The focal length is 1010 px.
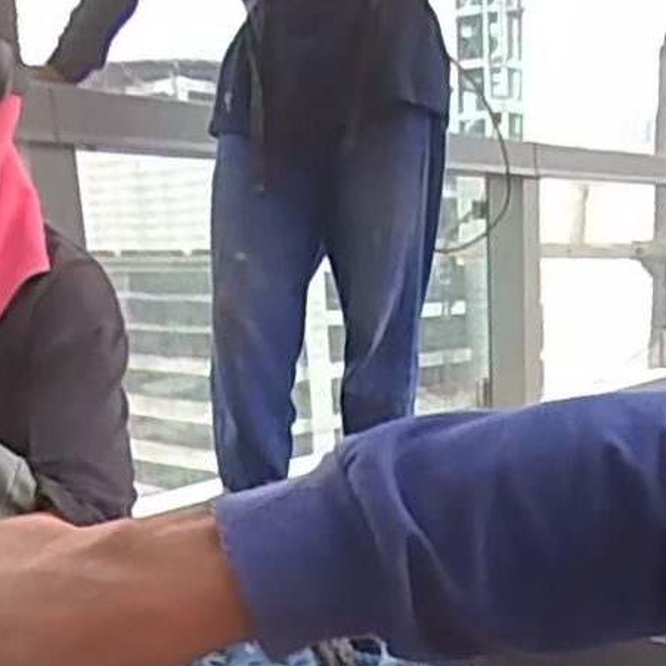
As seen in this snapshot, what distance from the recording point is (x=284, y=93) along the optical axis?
1474mm

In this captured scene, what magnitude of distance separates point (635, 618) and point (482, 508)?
2.90 inches

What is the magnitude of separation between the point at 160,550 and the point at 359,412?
4.282ft

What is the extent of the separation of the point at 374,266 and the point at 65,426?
668 millimetres

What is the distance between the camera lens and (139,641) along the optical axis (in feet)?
1.07

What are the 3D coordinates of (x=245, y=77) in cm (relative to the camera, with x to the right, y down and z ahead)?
(-10.7, -33.2, 148.1)

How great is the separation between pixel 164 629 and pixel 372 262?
1146mm

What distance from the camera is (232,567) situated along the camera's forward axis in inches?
13.10

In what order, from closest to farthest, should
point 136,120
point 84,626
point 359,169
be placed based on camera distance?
point 84,626
point 359,169
point 136,120

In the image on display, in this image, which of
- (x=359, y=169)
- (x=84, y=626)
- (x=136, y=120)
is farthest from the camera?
(x=136, y=120)

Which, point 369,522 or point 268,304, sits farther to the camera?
point 268,304

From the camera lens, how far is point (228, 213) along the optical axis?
146.5 cm

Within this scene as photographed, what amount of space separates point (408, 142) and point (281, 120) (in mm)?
174

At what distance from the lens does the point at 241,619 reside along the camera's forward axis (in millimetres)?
334

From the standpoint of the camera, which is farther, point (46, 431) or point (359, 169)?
point (359, 169)

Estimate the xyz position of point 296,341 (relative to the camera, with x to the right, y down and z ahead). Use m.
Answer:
(-0.051, 0.018, 1.575)

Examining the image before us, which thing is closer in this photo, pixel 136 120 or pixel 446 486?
pixel 446 486

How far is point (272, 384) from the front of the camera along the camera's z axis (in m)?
1.57

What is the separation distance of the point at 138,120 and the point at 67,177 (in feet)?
0.47

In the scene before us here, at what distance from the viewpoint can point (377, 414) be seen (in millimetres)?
1637

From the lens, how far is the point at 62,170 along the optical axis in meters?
1.71

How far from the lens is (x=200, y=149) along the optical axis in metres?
1.84

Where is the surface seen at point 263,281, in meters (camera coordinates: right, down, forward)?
(-0.093, -0.067, 1.522)
